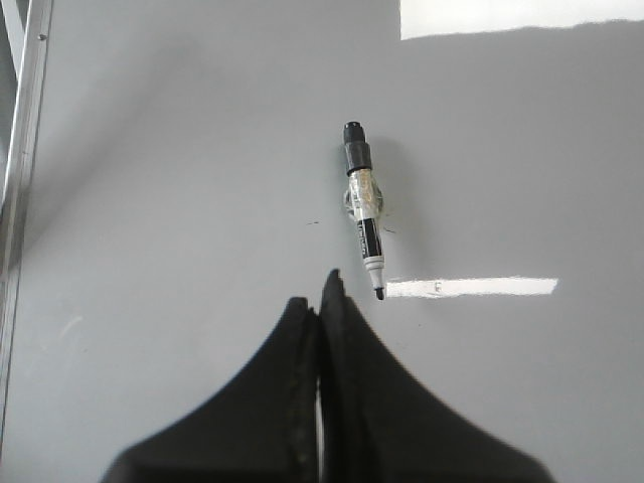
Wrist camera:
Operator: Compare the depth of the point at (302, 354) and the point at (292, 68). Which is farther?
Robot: point at (292, 68)
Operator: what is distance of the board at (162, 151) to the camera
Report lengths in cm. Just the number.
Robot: 40.7
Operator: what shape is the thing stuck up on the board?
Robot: It's long and thin, roughly a cylinder that narrows to a tip at the bottom end.
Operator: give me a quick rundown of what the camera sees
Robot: A black and white marker is held upright against a pale grey board, with bright white reflections at the top and just right of the marker's tip. A metallic edge runs down the left side. The dark gripper fingers point up from the bottom of the frame.
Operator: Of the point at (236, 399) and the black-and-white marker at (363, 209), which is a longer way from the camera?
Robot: black-and-white marker at (363, 209)
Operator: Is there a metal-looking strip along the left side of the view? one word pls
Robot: Yes
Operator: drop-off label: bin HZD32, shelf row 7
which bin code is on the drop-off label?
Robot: bin HZD32
